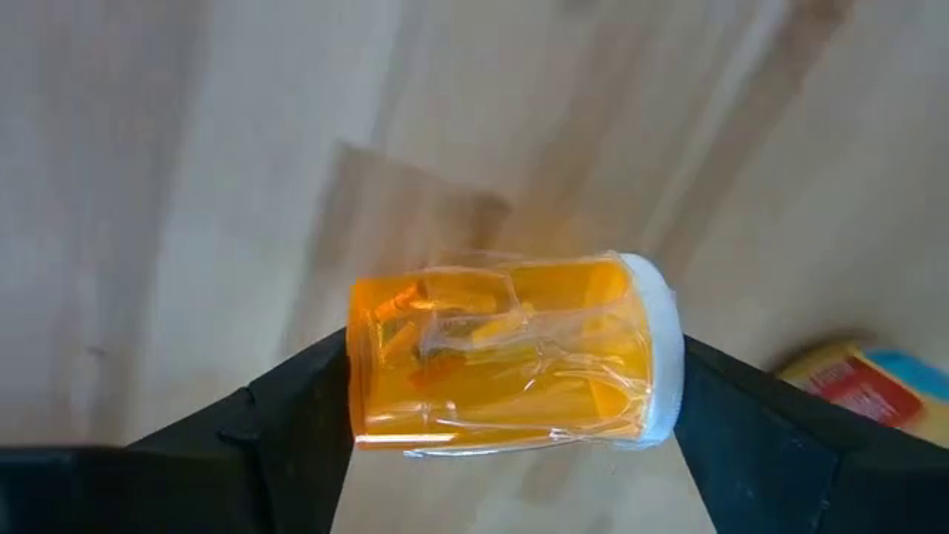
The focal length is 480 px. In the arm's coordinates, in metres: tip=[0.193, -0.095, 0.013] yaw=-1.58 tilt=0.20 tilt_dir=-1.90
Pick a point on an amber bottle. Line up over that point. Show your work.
Amber bottle: at (504, 356)
Where the gripper would land: (522, 354)
Error right in the image ≈ -0.009 m
Error up in the image ≈ 0.012 m
Image right, in the arm's axes = (cos(yaw), sin(yaw)) = (cos(-1.58), sin(-1.58)) = (-0.009, -1.000)
Image up, in the arm's axes = (-sin(yaw), cos(yaw)) = (1.000, -0.009)
Move = error right × image right + error up × image up = -0.009 × (-0.009, -1.000) + 0.012 × (1.000, -0.009) = (0.012, 0.009) m
New position = tip + move = (0.193, -0.095) + (0.012, 0.009) = (0.205, -0.086) m
Distance to move = √(0.012² + 0.009²) = 0.015 m
Lined up to begin with (within 0.02 m)? 0.015 < 0.02, so yes
